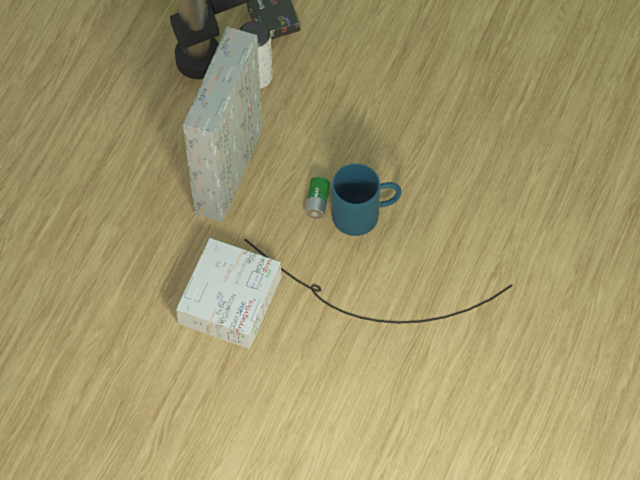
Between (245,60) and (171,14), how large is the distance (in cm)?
42.2

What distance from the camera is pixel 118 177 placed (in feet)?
9.963

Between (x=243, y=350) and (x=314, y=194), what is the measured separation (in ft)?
0.943

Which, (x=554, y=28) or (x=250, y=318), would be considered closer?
(x=250, y=318)

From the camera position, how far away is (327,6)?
3.195 metres

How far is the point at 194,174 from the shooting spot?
9.460 feet

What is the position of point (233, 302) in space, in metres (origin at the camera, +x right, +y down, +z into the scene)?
(-0.135, 0.098, 2.868)

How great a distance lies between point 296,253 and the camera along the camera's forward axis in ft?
9.743

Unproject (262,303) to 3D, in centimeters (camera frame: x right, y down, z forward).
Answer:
(-9.0, 9.9, 286.9)

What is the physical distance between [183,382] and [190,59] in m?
0.578

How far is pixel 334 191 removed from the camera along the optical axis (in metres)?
2.905

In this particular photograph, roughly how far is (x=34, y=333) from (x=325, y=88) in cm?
64.9

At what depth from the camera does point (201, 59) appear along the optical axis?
3099 millimetres

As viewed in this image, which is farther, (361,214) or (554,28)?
(554,28)

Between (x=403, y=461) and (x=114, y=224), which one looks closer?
(x=403, y=461)

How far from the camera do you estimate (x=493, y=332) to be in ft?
9.525

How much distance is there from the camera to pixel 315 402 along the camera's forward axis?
112.14 inches
